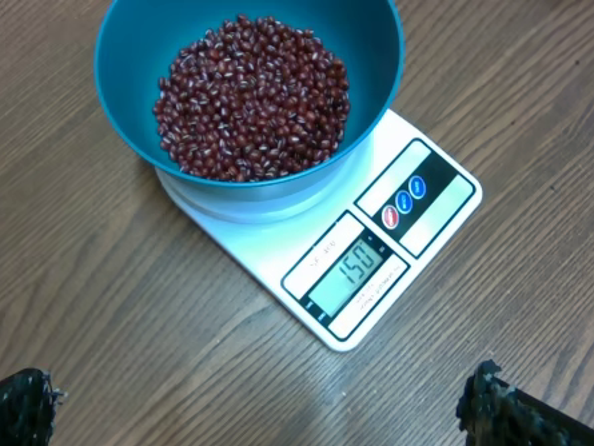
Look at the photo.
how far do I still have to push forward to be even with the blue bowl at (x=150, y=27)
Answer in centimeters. 23.3
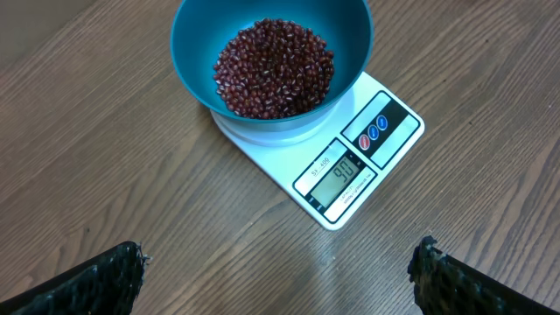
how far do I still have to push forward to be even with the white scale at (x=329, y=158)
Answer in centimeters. 18.2
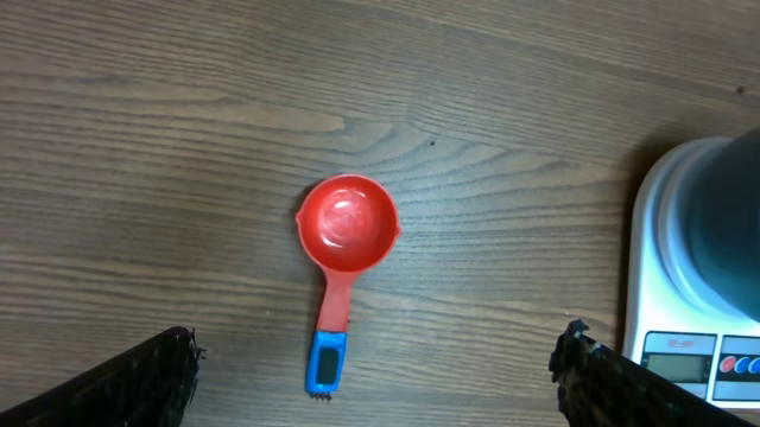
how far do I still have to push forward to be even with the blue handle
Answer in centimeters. 12.1
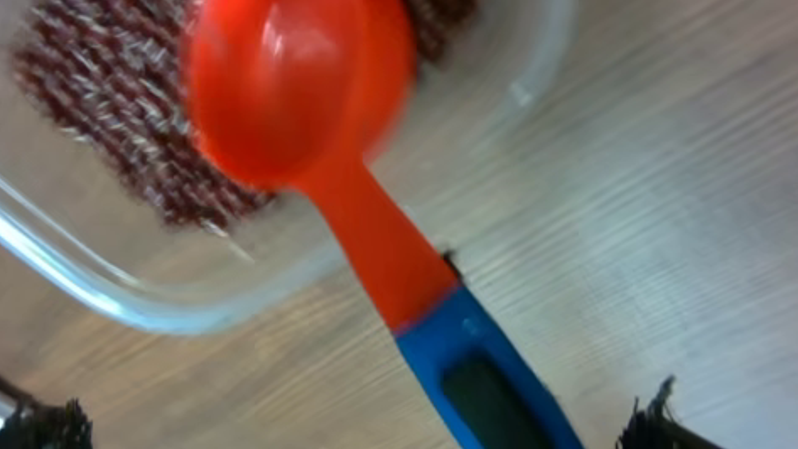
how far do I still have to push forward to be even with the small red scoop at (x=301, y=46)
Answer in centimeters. 6.6
